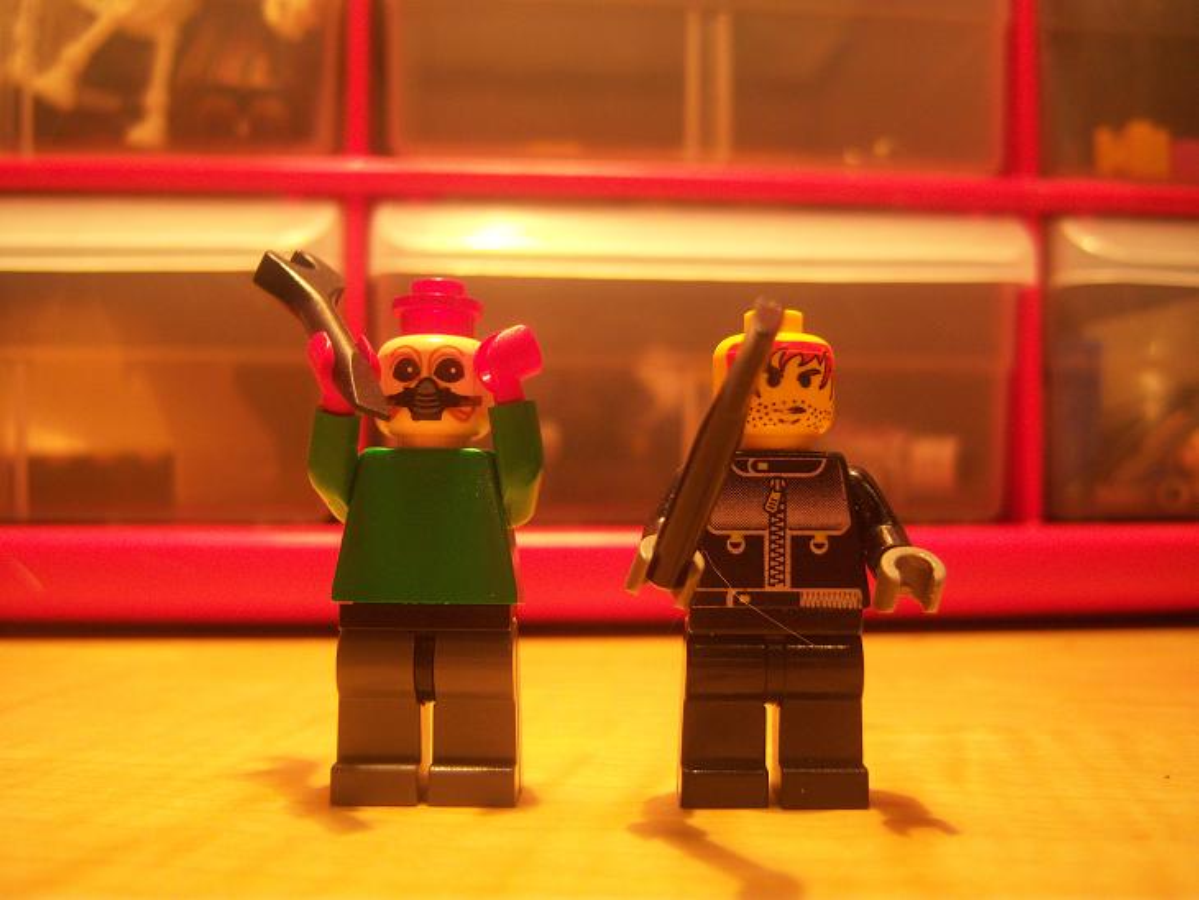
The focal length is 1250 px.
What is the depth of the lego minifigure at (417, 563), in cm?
10.5
